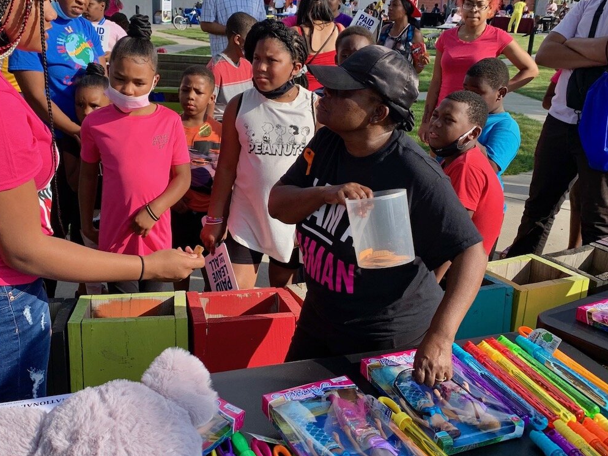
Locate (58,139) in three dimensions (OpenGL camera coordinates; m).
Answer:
(-1.61, 0.58, -3.79)

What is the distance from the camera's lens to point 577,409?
1.48 meters

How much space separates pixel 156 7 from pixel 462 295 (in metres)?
31.9

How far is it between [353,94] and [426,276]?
0.61 metres

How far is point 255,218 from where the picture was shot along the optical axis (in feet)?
10.0

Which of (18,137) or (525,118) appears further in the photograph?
(525,118)

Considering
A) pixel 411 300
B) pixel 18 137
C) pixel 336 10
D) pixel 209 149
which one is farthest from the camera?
pixel 336 10

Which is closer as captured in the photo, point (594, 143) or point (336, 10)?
point (594, 143)

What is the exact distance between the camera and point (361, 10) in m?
6.41

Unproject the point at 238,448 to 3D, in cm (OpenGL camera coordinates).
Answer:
(-14, -47, -127)

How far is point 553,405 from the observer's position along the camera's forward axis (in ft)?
4.84

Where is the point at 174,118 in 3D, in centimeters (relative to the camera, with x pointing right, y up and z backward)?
(-64, 54, -290)

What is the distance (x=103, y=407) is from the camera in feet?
2.90

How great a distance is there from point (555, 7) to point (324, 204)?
137ft

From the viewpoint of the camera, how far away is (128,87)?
279 cm

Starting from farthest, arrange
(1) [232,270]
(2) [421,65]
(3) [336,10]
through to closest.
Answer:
(3) [336,10] → (2) [421,65] → (1) [232,270]

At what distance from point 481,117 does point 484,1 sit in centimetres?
197

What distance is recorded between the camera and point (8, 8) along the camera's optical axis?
132 centimetres

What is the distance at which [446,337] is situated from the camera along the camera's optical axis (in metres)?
1.53

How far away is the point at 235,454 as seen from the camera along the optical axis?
127 centimetres

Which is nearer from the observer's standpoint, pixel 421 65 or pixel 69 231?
pixel 69 231

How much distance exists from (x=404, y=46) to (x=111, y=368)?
234 inches

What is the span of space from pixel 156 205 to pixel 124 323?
2.37ft
